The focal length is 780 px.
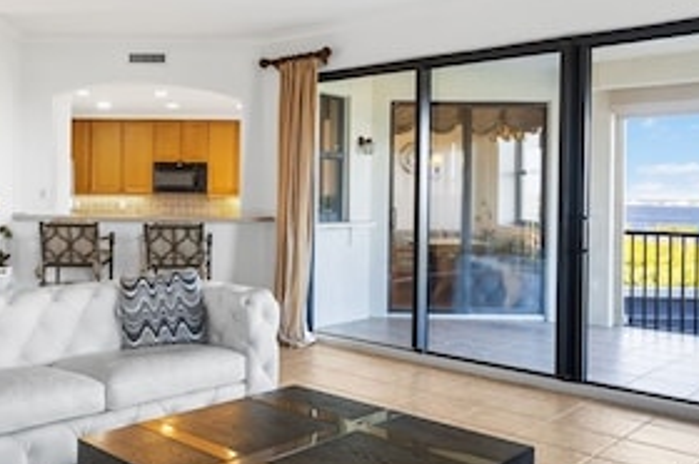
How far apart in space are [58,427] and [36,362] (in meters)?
0.52

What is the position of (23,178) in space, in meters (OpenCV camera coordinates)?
(-2.93, -0.48, 6.65)

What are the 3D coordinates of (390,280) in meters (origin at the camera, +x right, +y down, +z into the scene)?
(0.36, 0.46, 7.61)

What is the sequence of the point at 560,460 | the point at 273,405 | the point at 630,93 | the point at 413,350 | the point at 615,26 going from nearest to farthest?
the point at 273,405
the point at 560,460
the point at 615,26
the point at 413,350
the point at 630,93

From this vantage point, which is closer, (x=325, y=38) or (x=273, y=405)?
(x=273, y=405)

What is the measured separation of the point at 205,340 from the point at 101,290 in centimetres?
65

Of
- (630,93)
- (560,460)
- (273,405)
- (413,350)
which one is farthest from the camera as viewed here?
(630,93)

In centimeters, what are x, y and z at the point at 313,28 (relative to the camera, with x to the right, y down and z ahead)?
(-32, -171, 646)

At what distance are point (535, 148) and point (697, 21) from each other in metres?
2.05

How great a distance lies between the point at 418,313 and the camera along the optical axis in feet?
20.2

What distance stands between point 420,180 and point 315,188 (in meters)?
0.94

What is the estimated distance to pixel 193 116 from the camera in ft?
35.6

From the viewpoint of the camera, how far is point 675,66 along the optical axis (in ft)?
22.5

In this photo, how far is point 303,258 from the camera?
21.3 ft

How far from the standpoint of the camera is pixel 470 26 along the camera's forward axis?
5615 millimetres

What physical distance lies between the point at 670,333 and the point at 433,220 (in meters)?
2.22

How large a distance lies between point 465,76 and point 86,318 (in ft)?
12.6

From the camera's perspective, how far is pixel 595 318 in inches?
296

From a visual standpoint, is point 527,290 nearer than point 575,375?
No

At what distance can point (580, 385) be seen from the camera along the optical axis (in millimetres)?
5229

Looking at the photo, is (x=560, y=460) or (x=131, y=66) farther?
(x=131, y=66)

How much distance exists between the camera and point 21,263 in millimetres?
6433

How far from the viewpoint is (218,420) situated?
2.92 meters
